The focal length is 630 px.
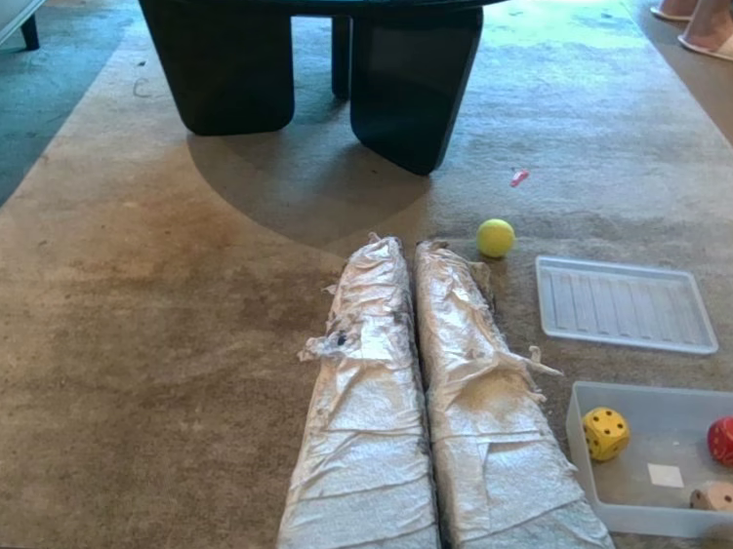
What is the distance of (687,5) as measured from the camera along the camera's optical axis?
81.77 inches

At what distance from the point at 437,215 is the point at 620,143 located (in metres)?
0.538

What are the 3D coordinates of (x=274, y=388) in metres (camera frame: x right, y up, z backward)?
(-0.136, -0.168, -0.908)

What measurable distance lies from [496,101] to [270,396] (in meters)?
1.025

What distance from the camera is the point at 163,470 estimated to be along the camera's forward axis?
0.799 meters

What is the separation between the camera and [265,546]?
728 millimetres

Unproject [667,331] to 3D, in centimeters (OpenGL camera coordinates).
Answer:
(48.6, -9.2, -101.8)

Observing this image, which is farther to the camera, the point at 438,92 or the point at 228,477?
the point at 438,92

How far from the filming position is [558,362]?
0.961 m

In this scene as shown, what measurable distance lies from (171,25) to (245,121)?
26.0 cm

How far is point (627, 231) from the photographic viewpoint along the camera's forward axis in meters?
1.207

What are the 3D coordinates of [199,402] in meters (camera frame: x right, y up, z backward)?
(-0.240, -0.184, -0.884)

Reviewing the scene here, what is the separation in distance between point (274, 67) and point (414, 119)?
321 mm

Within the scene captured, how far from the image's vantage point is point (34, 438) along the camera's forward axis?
2.710 ft

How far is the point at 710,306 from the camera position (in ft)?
3.507

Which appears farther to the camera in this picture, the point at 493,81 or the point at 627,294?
the point at 493,81

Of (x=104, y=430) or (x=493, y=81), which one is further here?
(x=493, y=81)

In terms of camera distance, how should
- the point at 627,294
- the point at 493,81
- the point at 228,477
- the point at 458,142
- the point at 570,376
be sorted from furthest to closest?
the point at 493,81 > the point at 458,142 > the point at 627,294 > the point at 570,376 > the point at 228,477

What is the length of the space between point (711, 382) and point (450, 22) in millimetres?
717

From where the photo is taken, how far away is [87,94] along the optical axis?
1539mm

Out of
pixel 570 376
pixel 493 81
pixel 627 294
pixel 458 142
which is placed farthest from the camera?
pixel 493 81

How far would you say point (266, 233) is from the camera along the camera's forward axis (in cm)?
116.3

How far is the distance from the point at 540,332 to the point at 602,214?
1.213 feet
